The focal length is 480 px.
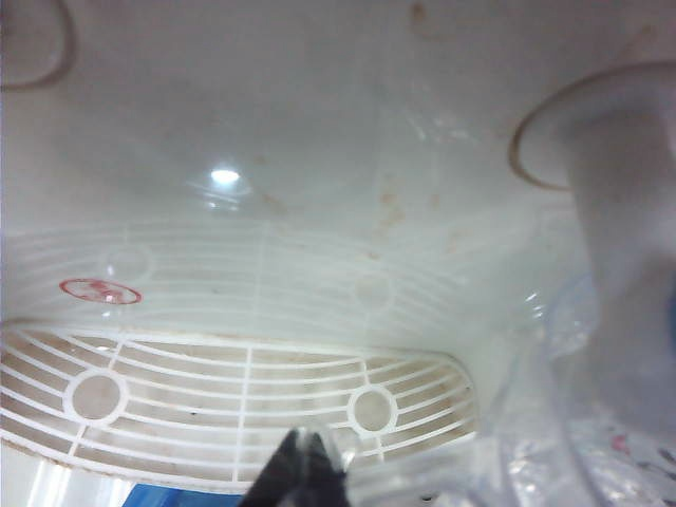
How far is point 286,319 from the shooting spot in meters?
0.199

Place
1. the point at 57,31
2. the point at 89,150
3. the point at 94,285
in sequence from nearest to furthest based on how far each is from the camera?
1. the point at 57,31
2. the point at 89,150
3. the point at 94,285

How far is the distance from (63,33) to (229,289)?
4.28 inches

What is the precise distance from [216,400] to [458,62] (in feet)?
0.623

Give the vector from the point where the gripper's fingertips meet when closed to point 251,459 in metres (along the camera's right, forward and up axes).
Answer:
(-0.033, 0.117, -0.053)

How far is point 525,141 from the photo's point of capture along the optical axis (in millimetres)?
86

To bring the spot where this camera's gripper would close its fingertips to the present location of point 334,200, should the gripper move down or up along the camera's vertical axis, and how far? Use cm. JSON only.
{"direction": "up", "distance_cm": 5.0}

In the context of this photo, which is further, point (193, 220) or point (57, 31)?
point (193, 220)

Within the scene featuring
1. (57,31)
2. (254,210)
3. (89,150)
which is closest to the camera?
(57,31)

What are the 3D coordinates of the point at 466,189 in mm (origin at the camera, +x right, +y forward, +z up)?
(25, 102, 14)

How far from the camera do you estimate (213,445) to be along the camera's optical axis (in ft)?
0.693

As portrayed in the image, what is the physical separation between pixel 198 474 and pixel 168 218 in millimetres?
136

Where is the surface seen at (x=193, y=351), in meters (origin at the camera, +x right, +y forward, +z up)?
(-0.071, 0.222, -0.045)

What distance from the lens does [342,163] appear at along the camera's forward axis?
9.5cm

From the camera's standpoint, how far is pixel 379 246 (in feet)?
0.425

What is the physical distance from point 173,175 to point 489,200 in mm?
68

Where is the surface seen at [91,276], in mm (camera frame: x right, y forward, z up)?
(-85, 160, -7)

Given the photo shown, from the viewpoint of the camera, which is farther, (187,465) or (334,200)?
(187,465)

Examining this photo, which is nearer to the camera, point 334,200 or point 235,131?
point 235,131

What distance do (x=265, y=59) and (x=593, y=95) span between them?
0.051 metres

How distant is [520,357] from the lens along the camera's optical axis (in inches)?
7.98

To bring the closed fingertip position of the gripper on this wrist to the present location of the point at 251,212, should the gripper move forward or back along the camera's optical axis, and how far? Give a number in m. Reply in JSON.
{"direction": "forward", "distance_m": 0.020}

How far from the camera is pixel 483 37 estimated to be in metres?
0.067

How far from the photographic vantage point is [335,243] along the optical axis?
0.129m

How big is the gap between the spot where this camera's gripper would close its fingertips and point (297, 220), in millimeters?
52

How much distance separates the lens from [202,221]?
120 millimetres

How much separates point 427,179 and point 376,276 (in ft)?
0.185
